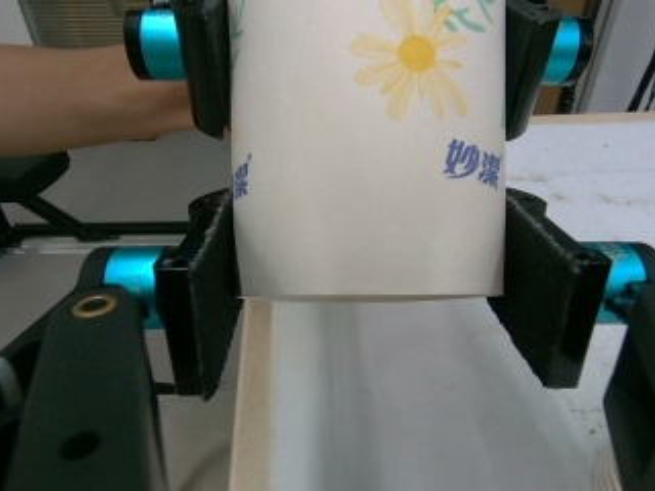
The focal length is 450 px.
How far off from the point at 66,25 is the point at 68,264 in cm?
147.4

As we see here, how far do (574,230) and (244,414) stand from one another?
0.898 ft

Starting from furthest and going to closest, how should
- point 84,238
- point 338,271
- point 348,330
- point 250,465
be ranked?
point 84,238 → point 348,330 → point 250,465 → point 338,271

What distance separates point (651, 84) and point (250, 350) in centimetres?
145.4

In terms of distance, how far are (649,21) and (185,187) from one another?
1.77 meters

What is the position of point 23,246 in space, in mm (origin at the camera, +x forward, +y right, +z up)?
(1406, -967, -3)

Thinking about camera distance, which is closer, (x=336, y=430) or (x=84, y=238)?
(x=336, y=430)

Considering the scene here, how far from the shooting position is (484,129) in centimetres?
8.4

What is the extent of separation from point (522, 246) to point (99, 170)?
2044mm

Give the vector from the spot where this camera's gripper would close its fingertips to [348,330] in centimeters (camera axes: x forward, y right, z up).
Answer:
(14.2, 0.4, -4.2)

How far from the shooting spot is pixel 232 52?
92 millimetres

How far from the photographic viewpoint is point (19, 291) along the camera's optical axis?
122.1cm

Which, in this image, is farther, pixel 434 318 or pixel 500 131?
pixel 434 318

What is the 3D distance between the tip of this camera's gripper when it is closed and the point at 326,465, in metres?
0.11

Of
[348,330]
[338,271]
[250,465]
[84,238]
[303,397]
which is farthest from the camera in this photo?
[84,238]

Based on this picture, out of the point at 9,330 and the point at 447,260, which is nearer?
the point at 447,260

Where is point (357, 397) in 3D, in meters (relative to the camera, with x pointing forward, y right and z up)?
(0.215, 0.014, -0.074)

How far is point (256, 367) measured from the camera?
0.23 metres

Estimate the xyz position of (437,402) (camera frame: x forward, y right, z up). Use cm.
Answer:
(21.1, 5.2, -7.5)

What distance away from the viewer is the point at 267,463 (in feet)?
0.62

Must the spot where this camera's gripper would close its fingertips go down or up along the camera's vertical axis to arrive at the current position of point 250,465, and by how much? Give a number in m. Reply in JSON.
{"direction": "down", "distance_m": 0.087}

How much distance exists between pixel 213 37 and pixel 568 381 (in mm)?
95

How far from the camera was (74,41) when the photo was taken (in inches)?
85.93

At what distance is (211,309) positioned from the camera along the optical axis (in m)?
0.08

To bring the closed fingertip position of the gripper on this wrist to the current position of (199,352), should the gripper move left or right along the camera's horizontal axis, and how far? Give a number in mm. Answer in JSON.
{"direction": "left", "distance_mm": 30}

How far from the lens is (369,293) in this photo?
79mm

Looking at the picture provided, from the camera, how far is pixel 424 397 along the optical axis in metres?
0.21
